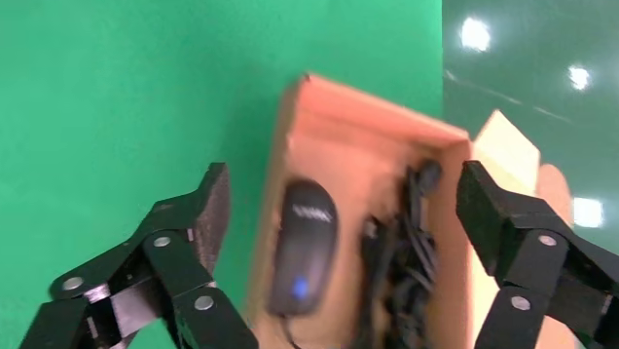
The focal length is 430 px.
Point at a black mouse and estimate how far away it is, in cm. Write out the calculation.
Pixel: (301, 244)
Opposite edges: (295, 316), (317, 183)
Apparent span = sqrt((317 - 295)^2 + (316 - 183)^2) = 135 px
Actual span ≈ 10.2 cm
Distance = focal length * actual span / apparent span = 430 * 10.2 / 135 = 32.5 cm
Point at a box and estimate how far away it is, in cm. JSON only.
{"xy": [333, 133], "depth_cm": 38.6}
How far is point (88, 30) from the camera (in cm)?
30.7
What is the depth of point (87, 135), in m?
0.292
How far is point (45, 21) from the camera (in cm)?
29.5
